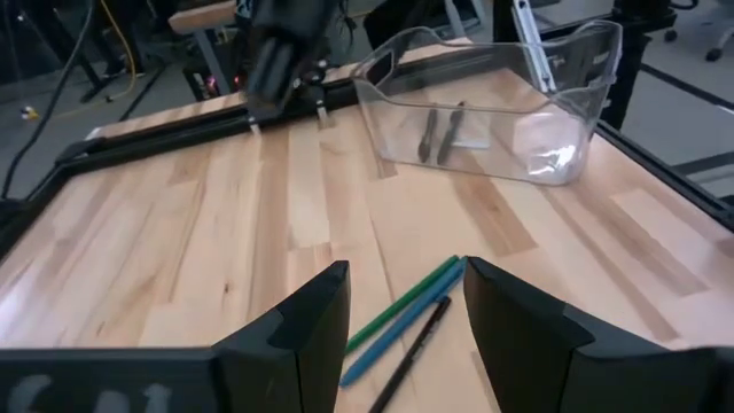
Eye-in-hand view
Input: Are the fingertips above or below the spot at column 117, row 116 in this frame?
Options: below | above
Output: below
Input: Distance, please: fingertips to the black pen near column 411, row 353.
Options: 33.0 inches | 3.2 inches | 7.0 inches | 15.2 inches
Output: 7.0 inches
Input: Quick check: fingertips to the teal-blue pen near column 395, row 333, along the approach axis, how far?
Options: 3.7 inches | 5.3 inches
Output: 5.3 inches
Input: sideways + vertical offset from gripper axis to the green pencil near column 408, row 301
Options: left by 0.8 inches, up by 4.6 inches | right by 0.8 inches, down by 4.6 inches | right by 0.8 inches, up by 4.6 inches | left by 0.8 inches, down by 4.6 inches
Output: right by 0.8 inches, down by 4.6 inches
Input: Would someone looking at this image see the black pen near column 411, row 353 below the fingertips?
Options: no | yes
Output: yes
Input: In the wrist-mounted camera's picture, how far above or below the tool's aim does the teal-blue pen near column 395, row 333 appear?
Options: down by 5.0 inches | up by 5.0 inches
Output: down by 5.0 inches
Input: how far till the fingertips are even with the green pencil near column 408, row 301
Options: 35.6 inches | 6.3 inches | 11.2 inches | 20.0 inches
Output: 6.3 inches
